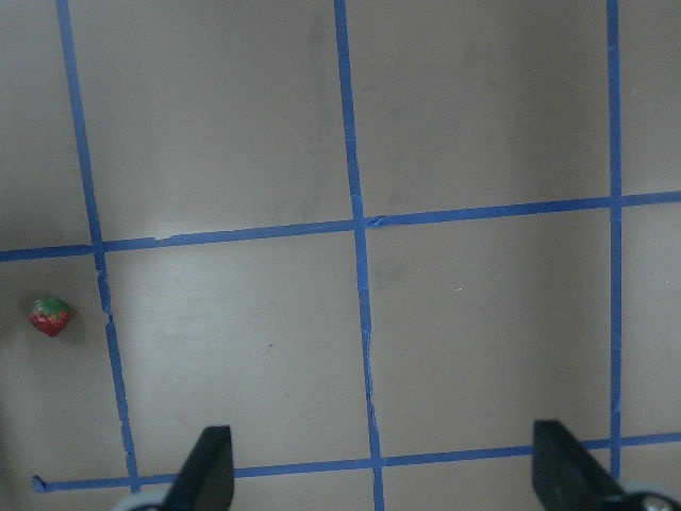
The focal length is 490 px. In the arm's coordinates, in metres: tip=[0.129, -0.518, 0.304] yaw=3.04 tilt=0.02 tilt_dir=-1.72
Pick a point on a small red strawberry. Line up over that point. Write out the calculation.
Small red strawberry: pixel (50, 314)
Where the gripper would land: (358, 291)
Error right in the picture ≈ -0.276 m
Error up in the picture ≈ -0.010 m
Picture right, in the arm's axes = (cos(yaw), sin(yaw)) = (cos(3.04), sin(3.04)) = (-0.995, 0.101)
Picture up, in the arm's axes = (-sin(yaw), cos(yaw)) = (-0.101, -0.995)
Move = error right × picture right + error up × picture up = -0.276 × (-0.995, 0.101) + (-0.010) × (-0.101, -0.995) = (0.276, -0.018) m
New position = tip + move = (0.129, -0.518) + (0.276, -0.018) = (0.405, -0.536) m
Length of the move = √(0.276² + (-0.018)²) = 0.277 m
Lined up already (within 0.02 m)? 0.277 ≥ 0.02, so no
